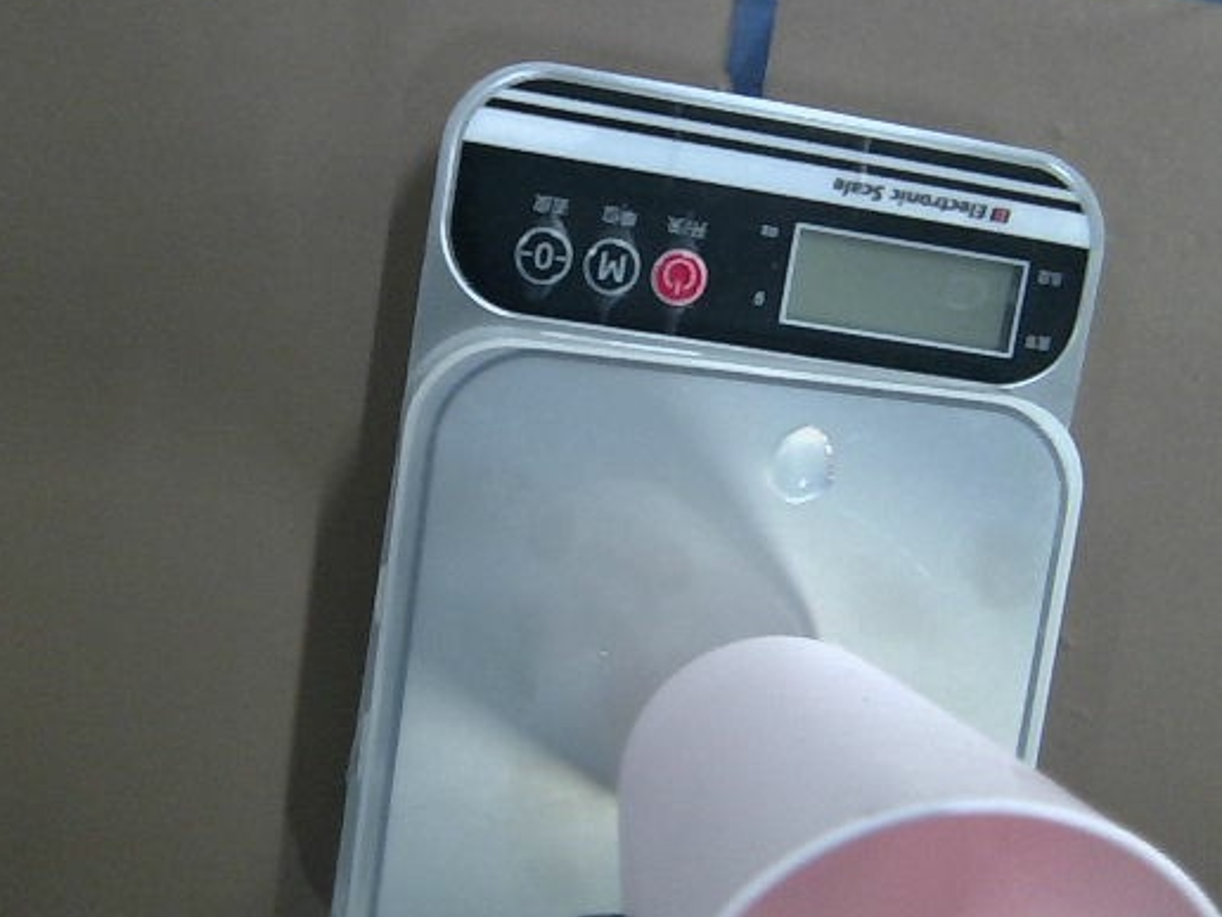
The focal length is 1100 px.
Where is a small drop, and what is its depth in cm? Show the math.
Pixel: (804, 460)
Opposite edges: (802, 427), (802, 503)
Size in pixels = 503 - 427 = 76 px
Physical size: about 1.6 cm
Depth = focal length * physical size / size in pixels = 1100 * 1.6 / 76 = 23.2 cm
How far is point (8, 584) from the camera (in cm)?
24.3
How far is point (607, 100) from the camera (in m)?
0.23
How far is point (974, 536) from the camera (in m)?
0.24
